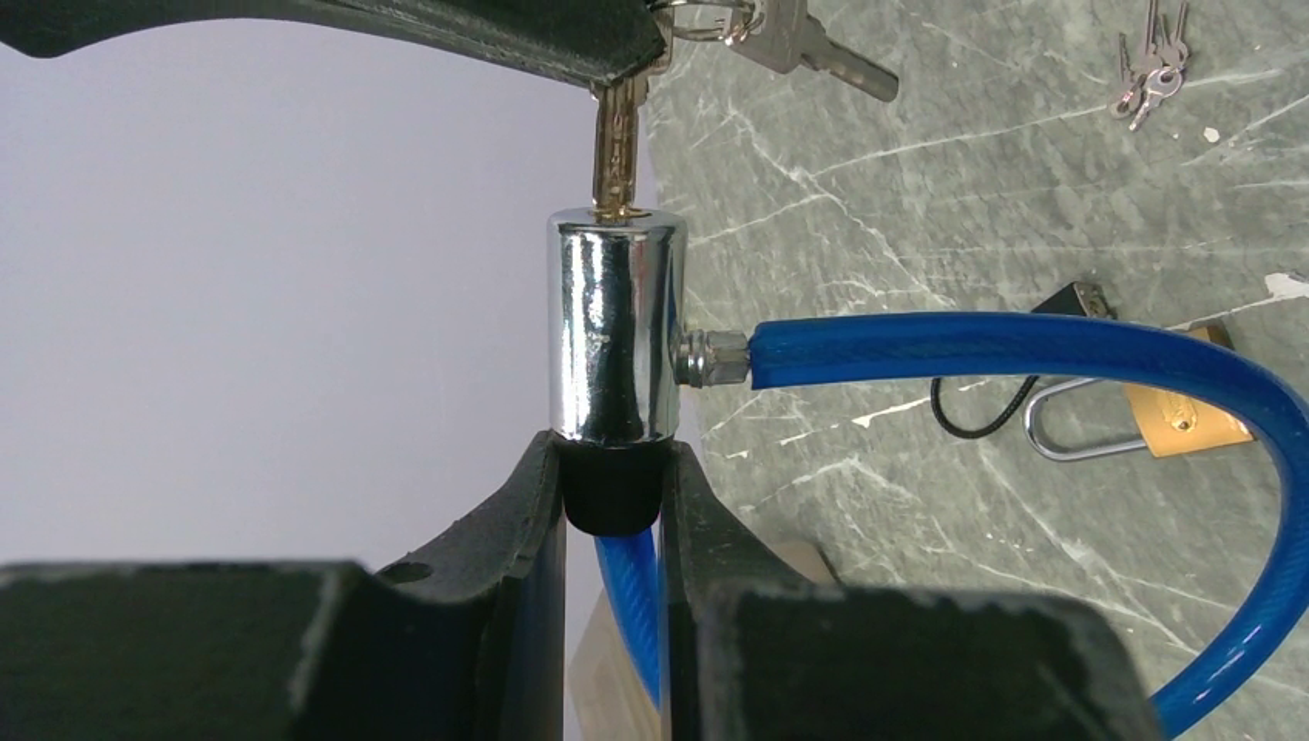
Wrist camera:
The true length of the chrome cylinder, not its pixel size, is four centimetres.
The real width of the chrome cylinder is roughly two centimetres.
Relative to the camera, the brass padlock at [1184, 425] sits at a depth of thirty-three centimetres.
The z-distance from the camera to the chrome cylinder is eleven centimetres.
